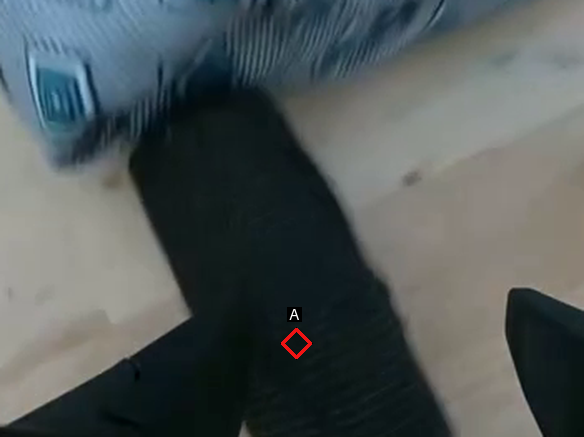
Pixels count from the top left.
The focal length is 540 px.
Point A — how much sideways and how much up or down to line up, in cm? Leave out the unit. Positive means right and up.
[-2, -1]

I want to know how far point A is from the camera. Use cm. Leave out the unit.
11

